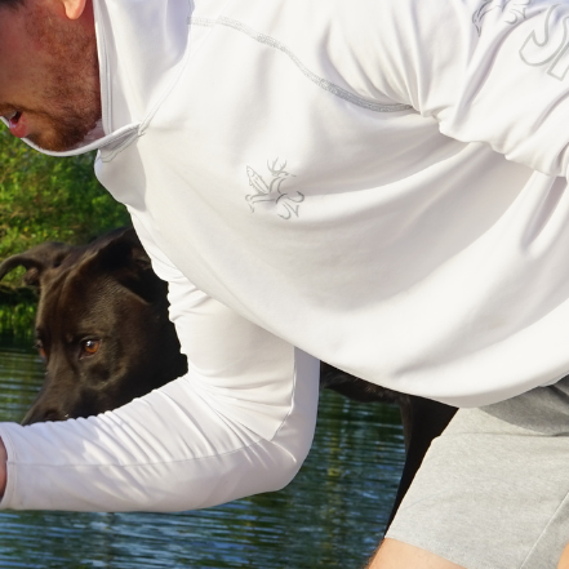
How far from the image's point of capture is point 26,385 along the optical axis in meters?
19.4

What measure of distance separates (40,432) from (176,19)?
974 millimetres

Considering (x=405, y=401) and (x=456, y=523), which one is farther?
(x=405, y=401)

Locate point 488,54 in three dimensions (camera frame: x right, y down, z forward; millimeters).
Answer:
(267, -300, 2307)

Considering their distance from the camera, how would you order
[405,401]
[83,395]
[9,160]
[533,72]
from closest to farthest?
[533,72] → [405,401] → [83,395] → [9,160]

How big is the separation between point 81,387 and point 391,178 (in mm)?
4268

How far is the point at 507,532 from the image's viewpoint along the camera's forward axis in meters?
2.75

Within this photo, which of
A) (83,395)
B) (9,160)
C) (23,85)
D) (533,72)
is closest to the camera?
(533,72)

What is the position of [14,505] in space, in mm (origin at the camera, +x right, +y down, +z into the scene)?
(-494, 403, 3092)

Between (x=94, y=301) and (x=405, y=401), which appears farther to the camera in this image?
(x=94, y=301)

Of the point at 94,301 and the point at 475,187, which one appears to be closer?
the point at 475,187

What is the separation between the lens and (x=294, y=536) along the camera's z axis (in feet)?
34.7

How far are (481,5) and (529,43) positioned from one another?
0.08 meters

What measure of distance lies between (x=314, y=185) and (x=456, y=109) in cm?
26

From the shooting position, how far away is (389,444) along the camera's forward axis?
16543 mm

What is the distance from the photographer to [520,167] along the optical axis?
2552mm

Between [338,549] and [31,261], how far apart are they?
372cm

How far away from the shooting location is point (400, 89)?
7.81ft

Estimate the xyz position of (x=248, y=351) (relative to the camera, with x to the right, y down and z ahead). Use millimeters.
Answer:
(-69, 129, 3291)

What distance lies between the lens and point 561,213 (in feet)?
8.27

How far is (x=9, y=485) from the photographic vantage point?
307 cm

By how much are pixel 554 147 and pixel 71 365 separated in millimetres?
4610

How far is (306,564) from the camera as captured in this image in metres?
9.61
